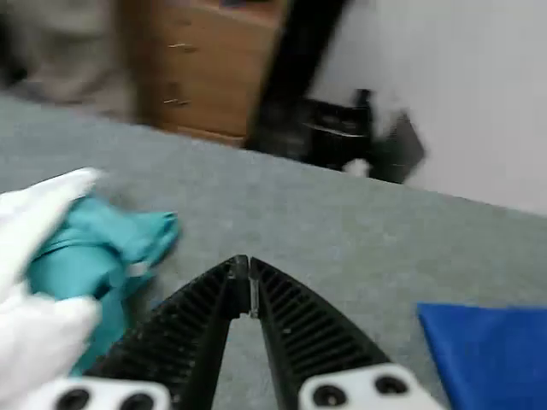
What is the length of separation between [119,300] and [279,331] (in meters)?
0.275

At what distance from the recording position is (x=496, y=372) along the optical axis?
1.206 feet

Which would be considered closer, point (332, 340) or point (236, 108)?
point (332, 340)

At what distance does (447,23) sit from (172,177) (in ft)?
2.677

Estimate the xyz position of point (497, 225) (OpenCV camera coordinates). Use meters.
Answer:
(0.312, 0.033, 0.519)

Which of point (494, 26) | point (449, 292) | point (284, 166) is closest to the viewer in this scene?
point (449, 292)

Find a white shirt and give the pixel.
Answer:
(39,209)

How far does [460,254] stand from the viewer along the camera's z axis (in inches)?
18.64

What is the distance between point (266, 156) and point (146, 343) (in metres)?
0.461

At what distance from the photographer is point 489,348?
1.256 ft

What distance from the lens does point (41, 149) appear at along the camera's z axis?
48.9 cm

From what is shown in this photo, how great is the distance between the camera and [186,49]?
1.156m

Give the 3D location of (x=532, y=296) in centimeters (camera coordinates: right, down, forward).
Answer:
(31.1, 11.2, 45.0)

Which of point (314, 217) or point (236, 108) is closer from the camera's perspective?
point (314, 217)

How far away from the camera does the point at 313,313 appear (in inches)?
3.91

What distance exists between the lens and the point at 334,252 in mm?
447

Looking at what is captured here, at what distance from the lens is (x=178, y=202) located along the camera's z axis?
1.524 feet

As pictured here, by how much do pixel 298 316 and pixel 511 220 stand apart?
54.0 centimetres
